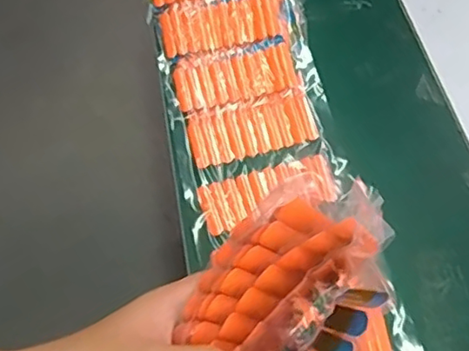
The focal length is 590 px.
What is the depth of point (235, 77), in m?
0.761
